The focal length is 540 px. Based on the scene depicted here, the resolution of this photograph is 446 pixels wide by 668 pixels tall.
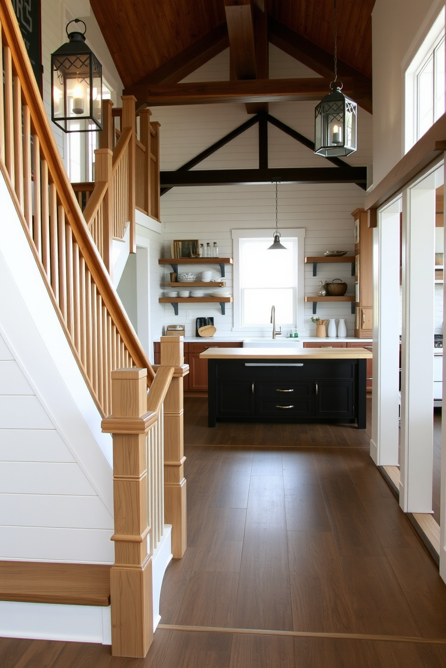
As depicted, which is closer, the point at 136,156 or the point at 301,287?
the point at 136,156

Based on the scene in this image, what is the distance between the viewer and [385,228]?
14.9 ft

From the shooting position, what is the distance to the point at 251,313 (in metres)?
8.76

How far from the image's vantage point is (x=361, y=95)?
6.82 meters

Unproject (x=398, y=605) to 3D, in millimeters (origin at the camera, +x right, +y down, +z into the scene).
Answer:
(824, 1278, 2549)

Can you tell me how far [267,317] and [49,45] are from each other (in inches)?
191

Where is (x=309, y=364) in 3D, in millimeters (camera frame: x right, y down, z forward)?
(955, 340, 5996)

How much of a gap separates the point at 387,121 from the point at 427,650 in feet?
12.5

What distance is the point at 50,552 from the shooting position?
7.82ft

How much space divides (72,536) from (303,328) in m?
6.57

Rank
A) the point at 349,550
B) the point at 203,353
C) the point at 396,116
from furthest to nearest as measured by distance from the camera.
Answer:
the point at 203,353, the point at 396,116, the point at 349,550

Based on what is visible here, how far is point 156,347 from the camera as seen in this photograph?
8.23 meters

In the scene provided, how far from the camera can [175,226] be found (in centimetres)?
870

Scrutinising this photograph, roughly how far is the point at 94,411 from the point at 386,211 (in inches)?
127

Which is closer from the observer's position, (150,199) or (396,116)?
(396,116)

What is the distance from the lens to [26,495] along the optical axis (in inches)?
92.1

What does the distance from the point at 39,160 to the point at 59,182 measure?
117 mm

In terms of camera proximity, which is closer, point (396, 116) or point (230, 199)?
point (396, 116)

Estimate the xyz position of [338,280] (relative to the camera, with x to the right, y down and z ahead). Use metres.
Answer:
(1.80, -0.84, 8.46)

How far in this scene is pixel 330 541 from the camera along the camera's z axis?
10.5 feet

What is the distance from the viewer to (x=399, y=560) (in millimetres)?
3004

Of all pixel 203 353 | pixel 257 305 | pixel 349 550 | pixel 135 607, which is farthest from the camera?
pixel 257 305

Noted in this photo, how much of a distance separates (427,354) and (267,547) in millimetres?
1637
